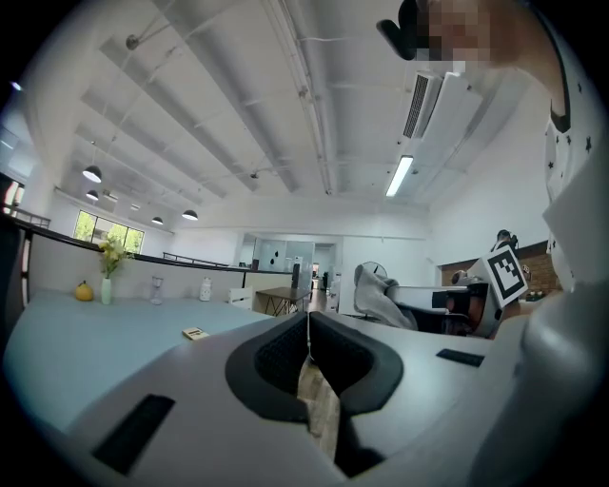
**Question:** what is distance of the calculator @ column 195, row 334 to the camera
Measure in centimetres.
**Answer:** Roughly 42.2 centimetres.

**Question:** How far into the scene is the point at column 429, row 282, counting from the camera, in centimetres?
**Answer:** Roughly 299.3 centimetres.

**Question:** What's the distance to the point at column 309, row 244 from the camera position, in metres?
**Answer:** Roughly 5.580 metres.

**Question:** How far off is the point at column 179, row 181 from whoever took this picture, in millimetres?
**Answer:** Roughly 3663 millimetres.

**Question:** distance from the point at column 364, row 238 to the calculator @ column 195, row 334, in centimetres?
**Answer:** Roughly 384.3 centimetres.

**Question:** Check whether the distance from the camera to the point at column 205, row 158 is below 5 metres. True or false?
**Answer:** True.

